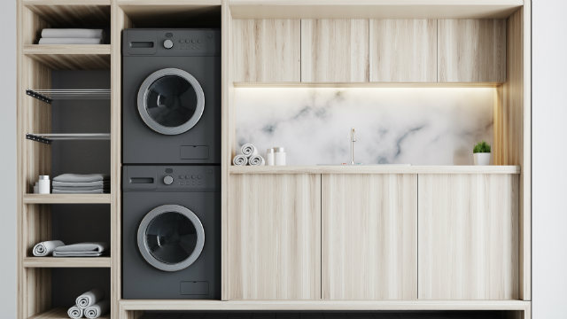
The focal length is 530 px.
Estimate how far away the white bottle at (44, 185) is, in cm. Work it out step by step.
Endpoints: (44, 175), (44, 194)
Physical size ~ 10.9 cm
Size in pixels = 194 - 175 = 19 px
Distance = focal length * physical size / size in pixels = 530 * 10.9 / 19 = 304.1 cm
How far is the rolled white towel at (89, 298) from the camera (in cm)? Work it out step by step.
Endpoints: (75, 304), (103, 293)
Physical size ~ 17.1 cm
Size in pixels = sqrt((103 - 75)**2 + (304 - 293)**2) = 30 px
Distance = focal length * physical size / size in pixels = 530 * 17.1 / 30 = 302.1 cm
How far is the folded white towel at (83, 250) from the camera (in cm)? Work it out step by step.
Endpoints: (53, 250), (107, 249)
Physical size ~ 31.4 cm
Size in pixels = sqrt((107 - 53)**2 + (250 - 249)**2) = 54 px
Distance = focal length * physical size / size in pixels = 530 * 31.4 / 54 = 308.2 cm
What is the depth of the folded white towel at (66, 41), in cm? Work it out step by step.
Endpoints: (38, 41), (101, 41)
Physical size ~ 36.8 cm
Size in pixels = 101 - 38 = 63 px
Distance = focal length * physical size / size in pixels = 530 * 36.8 / 63 = 309.6 cm
